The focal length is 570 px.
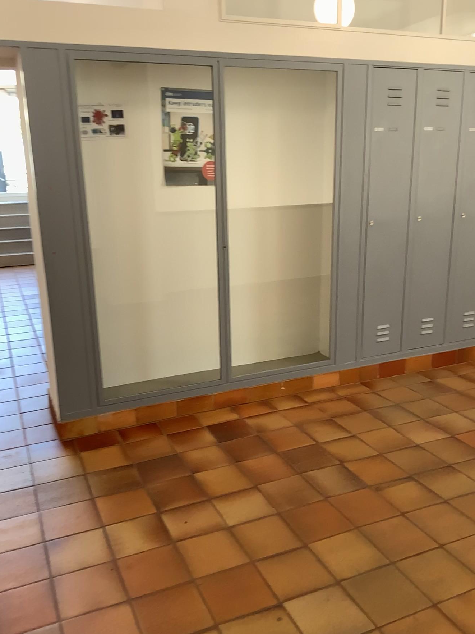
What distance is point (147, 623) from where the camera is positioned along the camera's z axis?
2052 mm

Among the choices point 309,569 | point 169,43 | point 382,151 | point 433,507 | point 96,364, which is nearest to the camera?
point 309,569

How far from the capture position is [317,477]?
2.97 m

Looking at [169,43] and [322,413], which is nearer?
[169,43]

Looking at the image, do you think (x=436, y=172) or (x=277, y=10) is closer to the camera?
(x=277, y=10)

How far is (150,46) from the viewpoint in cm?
308

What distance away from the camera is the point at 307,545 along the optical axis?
2.45m

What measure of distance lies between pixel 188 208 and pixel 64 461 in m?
1.77

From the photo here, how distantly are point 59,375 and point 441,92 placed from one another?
125 inches

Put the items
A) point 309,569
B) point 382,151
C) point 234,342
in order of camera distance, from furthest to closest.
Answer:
point 234,342, point 382,151, point 309,569

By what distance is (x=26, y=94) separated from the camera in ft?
9.53

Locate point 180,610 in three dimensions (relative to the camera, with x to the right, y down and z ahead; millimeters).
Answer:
(-209, 1069, 2115)

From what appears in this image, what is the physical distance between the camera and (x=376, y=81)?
3757 millimetres

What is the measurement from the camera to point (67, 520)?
265 cm

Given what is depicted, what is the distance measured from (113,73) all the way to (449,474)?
2953 millimetres

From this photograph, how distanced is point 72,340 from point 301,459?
4.81 ft

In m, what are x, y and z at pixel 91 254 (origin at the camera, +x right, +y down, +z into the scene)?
(-0.91, -0.39, 3.58)

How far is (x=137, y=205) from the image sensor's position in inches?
144

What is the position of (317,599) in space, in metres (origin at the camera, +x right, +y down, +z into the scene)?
(0.30, 1.05, 2.15)

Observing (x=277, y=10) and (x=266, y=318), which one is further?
(x=266, y=318)

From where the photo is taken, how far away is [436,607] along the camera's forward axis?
6.91 ft

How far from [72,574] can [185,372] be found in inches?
75.4

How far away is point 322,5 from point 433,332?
8.10ft
